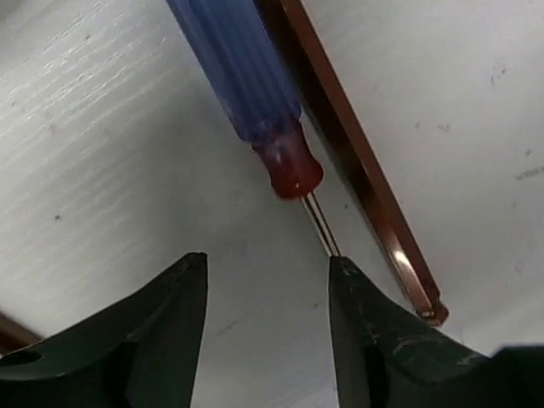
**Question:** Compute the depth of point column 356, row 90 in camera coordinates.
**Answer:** That's 142 millimetres.

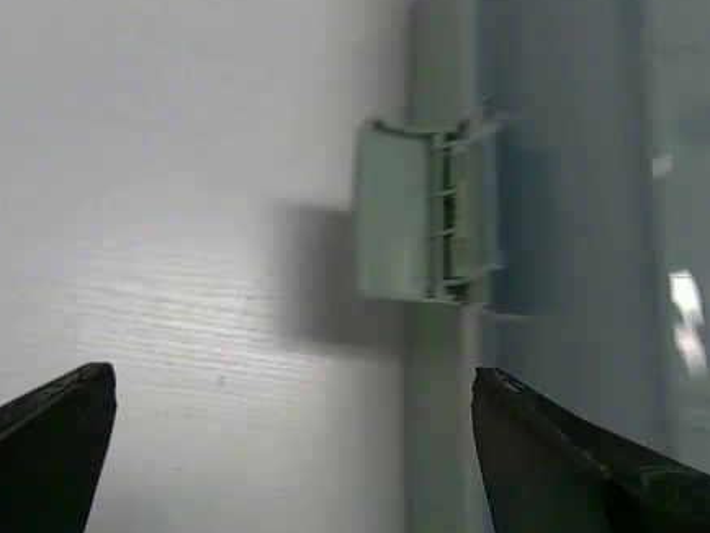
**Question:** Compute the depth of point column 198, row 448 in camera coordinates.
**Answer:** That's 347 millimetres.

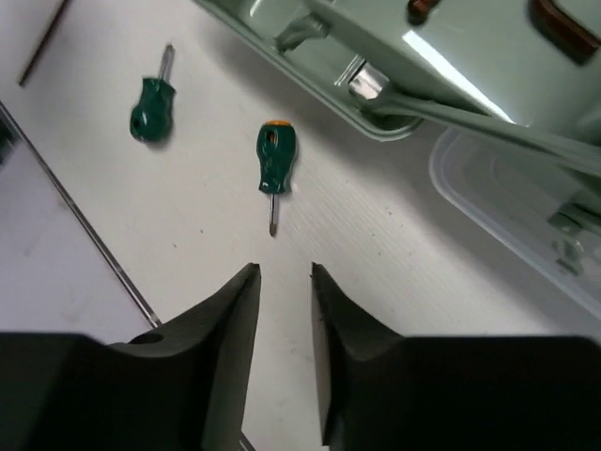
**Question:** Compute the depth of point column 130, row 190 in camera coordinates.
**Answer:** That's 379 millimetres.

